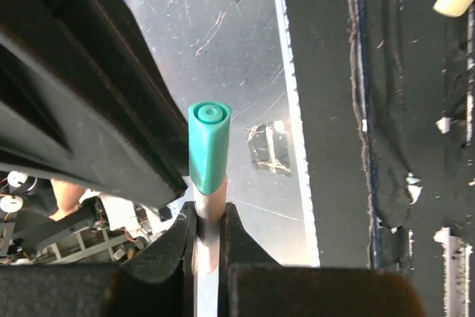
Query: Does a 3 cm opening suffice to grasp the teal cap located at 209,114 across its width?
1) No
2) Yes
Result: 2
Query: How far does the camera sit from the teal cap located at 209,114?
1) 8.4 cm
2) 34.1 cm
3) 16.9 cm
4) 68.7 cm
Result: 1
